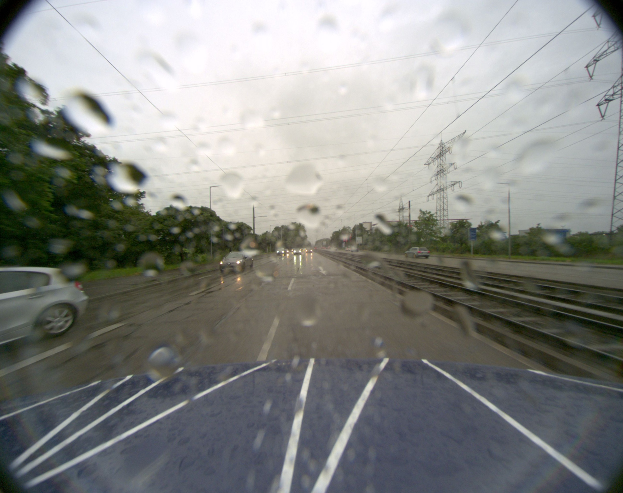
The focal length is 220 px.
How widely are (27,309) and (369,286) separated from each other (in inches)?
358

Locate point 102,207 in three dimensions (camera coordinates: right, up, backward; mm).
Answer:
(-17678, 3439, -18416)

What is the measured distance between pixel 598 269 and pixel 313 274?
1900 cm

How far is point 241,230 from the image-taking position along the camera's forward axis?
100 feet

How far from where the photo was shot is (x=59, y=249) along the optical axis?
40.6 feet

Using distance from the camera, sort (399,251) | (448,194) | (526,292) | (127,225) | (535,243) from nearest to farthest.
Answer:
1. (526,292)
2. (127,225)
3. (535,243)
4. (399,251)
5. (448,194)

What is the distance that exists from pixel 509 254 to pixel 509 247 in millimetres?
950

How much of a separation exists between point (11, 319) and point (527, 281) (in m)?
15.1

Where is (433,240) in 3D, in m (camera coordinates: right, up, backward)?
(24.59, 1.81, -44.68)

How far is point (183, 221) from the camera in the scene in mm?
18637

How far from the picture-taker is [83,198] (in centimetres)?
1736

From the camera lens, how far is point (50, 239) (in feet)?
41.8

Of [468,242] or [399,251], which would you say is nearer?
[468,242]

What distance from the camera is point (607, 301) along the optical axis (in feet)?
21.5

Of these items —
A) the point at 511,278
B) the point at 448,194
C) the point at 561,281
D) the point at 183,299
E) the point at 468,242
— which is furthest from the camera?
the point at 448,194

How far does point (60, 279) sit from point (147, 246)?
1679 centimetres

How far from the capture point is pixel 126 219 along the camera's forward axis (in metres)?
21.3

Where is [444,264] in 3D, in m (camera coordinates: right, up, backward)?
(11.83, -1.37, -19.72)

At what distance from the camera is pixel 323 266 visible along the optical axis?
19.0 m

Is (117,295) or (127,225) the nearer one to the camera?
(117,295)

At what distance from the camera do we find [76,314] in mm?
4588

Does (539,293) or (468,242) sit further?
(468,242)

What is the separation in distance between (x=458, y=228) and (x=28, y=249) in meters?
45.5
